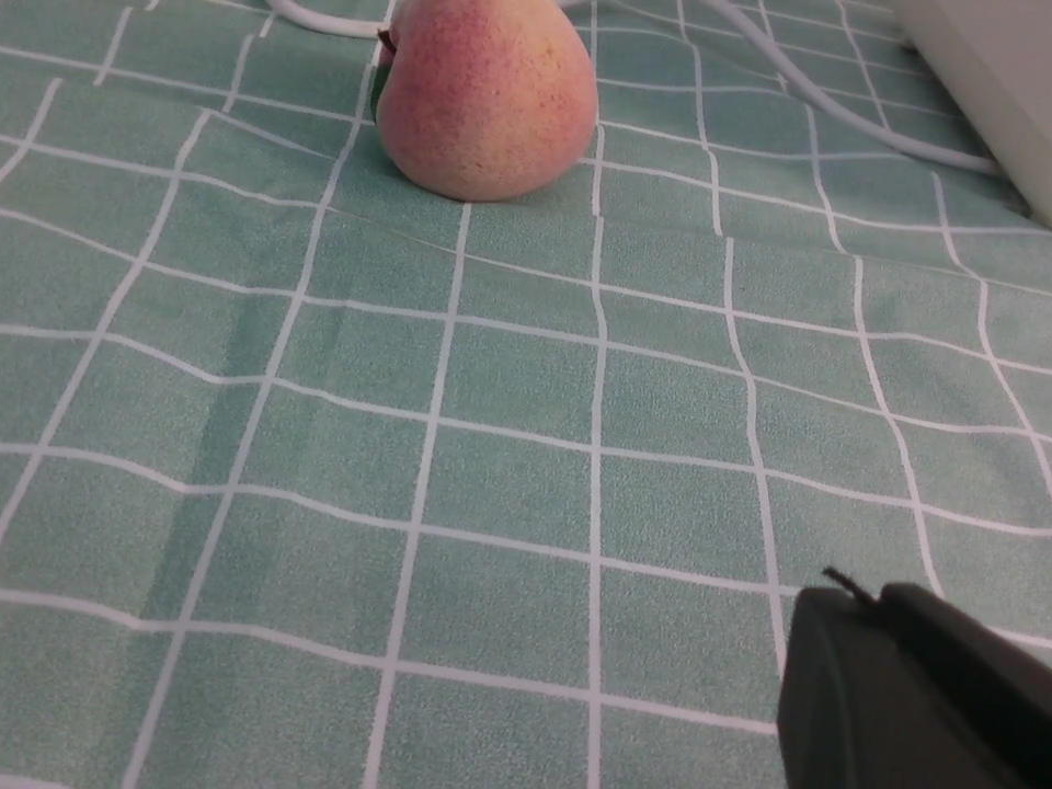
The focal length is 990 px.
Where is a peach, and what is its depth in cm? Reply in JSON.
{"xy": [487, 75], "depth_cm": 30.2}
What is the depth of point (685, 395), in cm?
29.6
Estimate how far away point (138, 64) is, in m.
0.356
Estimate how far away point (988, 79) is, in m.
0.433
